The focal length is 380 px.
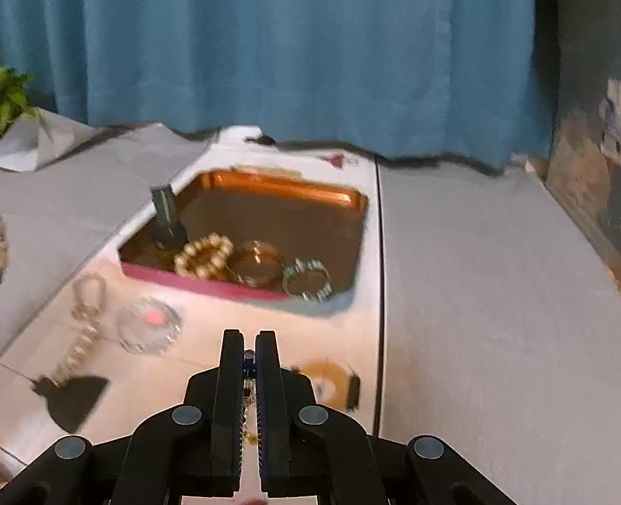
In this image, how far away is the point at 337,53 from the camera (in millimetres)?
579

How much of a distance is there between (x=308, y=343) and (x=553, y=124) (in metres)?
0.662

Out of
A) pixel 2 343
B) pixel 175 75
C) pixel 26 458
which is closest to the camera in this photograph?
pixel 26 458

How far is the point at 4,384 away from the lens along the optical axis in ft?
0.723

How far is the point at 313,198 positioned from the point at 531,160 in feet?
1.666

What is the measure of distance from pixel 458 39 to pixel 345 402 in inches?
23.19

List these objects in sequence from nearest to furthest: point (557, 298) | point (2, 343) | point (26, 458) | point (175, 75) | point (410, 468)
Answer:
point (410, 468)
point (26, 458)
point (2, 343)
point (557, 298)
point (175, 75)

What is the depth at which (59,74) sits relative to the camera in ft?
2.041

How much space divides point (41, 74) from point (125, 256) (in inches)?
26.06

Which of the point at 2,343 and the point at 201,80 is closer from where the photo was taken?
the point at 2,343

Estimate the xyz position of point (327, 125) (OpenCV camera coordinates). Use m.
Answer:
(0.036, -0.227, 0.650)

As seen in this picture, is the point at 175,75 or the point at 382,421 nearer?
the point at 382,421

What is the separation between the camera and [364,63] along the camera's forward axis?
1.864 ft

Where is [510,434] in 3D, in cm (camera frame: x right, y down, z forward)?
(15.9, 13.7, 23.4)

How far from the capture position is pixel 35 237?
0.401 metres

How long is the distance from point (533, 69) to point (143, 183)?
74.6cm

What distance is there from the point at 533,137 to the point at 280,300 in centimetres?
63.8

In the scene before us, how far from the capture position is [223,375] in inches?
3.66

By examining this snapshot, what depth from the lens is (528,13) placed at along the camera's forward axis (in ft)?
1.495

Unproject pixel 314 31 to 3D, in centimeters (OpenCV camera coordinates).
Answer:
(2.0, -36.9, 55.5)

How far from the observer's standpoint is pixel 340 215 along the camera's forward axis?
498mm

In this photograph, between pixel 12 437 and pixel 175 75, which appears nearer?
pixel 12 437

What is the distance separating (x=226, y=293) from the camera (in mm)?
338
